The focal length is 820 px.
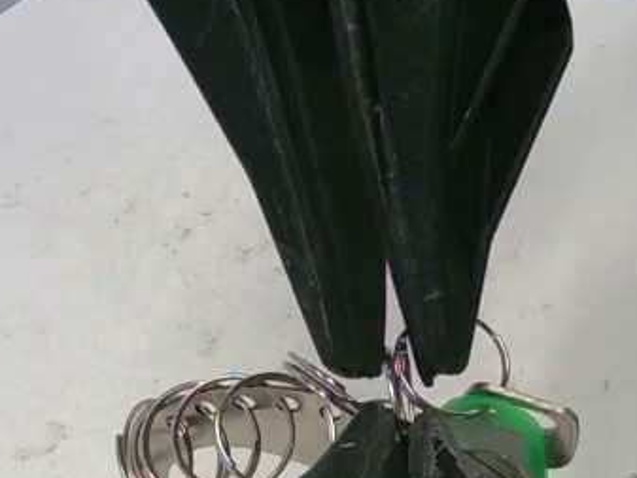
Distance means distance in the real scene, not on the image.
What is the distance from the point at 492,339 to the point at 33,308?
260 millimetres

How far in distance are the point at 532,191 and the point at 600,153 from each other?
5.4 centimetres

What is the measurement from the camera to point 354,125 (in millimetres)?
139

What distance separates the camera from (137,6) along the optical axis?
81.9 centimetres

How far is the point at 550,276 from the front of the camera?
0.407 m

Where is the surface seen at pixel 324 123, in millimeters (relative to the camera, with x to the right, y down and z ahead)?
(1, -19, 139)

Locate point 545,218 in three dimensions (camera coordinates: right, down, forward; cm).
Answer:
(12.6, -1.2, 44.5)

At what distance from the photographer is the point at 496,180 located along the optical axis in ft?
0.529

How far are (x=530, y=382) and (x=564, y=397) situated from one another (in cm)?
1.8

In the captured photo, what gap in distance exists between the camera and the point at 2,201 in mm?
582

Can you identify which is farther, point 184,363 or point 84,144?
point 84,144

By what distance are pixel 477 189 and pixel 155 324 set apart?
1.036ft

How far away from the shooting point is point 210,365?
41.0cm

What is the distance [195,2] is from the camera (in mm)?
139

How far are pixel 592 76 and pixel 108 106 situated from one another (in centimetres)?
36.1

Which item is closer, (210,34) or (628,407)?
(210,34)

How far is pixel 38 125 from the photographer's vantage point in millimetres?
661

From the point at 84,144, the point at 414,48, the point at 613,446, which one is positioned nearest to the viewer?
the point at 414,48

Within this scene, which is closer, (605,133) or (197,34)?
(197,34)

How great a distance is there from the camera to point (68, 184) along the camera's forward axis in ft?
1.912

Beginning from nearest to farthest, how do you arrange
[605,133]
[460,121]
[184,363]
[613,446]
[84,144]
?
[460,121] < [613,446] < [184,363] < [605,133] < [84,144]

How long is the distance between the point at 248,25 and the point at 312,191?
1.10 inches

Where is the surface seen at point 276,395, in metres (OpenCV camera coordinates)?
(-0.007, 0.029, 0.151)
